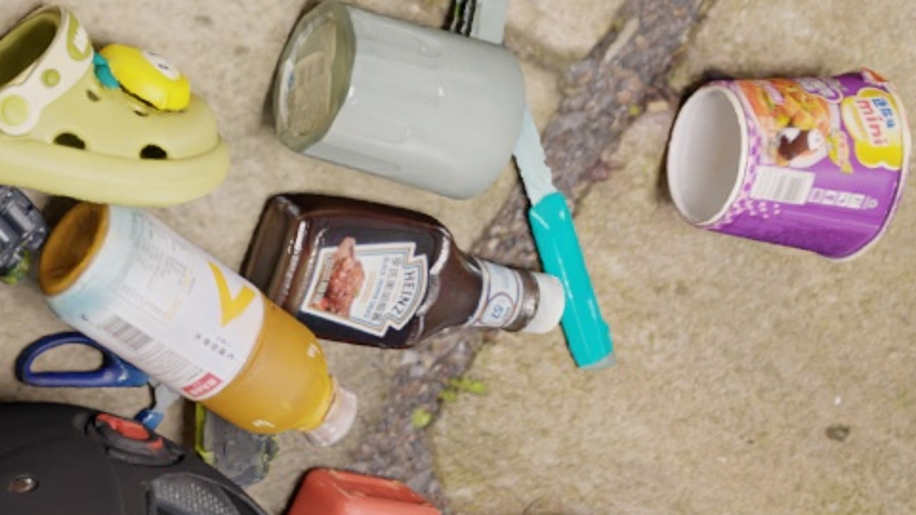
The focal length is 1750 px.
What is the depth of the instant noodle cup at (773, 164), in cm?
100.3
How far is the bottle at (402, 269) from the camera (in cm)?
98.5
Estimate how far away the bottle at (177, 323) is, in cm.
89.4
